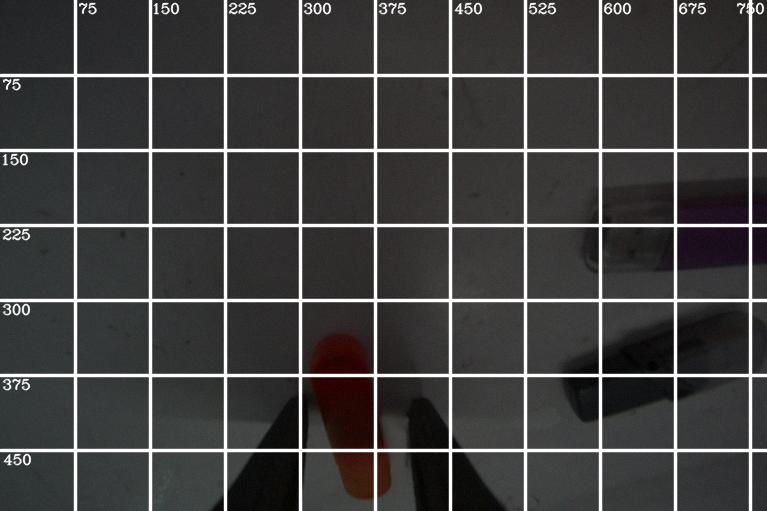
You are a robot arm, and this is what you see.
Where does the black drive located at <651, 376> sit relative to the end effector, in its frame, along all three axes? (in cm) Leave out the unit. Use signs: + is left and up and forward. (-8.5, 1.9, -0.2)
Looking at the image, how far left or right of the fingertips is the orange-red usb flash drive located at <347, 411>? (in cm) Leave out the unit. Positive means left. 0.5
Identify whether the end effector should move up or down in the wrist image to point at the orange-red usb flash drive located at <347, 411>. up
